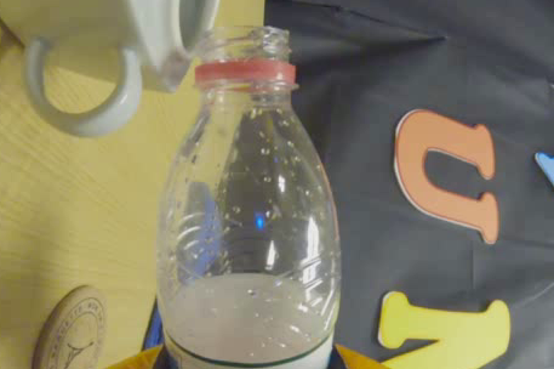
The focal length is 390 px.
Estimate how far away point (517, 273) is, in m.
0.69
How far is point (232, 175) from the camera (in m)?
0.10
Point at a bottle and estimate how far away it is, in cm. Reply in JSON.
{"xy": [250, 231], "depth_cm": 9.9}
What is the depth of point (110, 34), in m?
0.07
